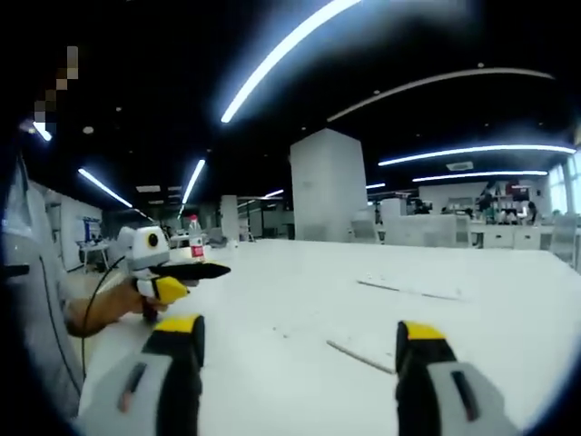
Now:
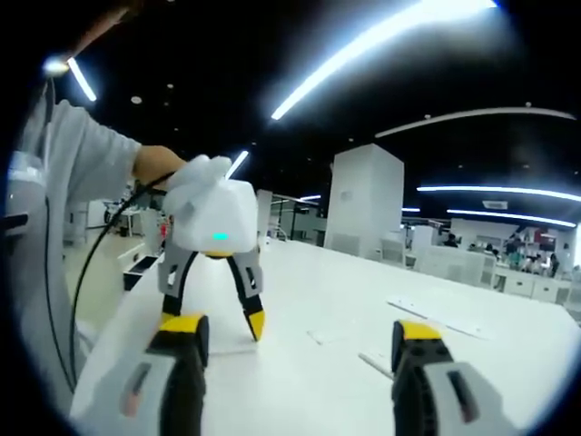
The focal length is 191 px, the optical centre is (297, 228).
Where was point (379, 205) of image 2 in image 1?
[342, 187]
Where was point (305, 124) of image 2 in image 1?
[256, 122]
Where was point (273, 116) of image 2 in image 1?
[222, 120]
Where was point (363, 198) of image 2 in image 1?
[325, 183]
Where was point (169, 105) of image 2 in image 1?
[120, 129]
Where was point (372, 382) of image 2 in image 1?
[343, 368]
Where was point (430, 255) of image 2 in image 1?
[401, 226]
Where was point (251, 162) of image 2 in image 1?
[210, 169]
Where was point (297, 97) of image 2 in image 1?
[242, 98]
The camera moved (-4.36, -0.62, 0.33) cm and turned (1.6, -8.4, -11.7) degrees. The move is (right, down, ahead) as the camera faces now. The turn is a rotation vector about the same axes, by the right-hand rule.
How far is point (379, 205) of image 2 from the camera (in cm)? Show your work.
Same point in image 1: (342, 187)
Lens distortion: too large to triangulate
Depth ≈ 272.6 cm
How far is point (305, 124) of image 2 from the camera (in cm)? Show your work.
Same point in image 1: (256, 122)
Lens distortion: too large to triangulate
Depth ≈ 273.8 cm
